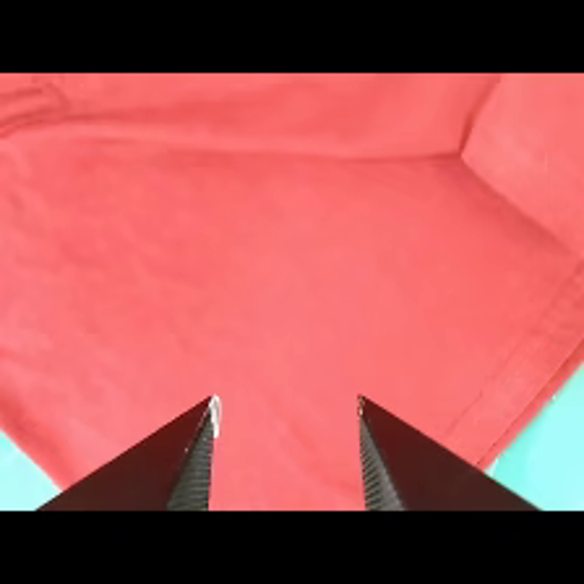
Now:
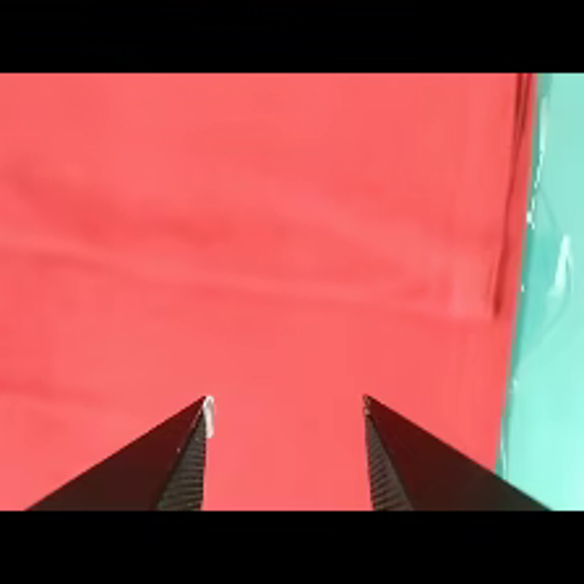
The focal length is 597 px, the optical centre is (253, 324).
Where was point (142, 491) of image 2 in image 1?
on the gripper
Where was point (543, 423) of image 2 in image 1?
out of view
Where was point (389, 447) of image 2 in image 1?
on the gripper
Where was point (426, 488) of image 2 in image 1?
on the gripper
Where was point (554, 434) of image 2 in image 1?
out of view
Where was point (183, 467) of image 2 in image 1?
on the gripper
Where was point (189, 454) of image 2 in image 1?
on the gripper
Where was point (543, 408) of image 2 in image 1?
out of view
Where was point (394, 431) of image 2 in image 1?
on the gripper
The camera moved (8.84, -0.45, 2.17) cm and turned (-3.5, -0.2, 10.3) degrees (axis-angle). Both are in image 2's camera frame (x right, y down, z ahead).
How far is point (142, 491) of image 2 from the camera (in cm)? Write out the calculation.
Same point in image 1: it moves with the camera, so can't triangulate
Estimated depth ≈ 11.1 cm
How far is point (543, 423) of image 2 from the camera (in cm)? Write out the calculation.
Same point in image 1: out of view, so can't triangulate
Estimated depth ≈ 29.3 cm
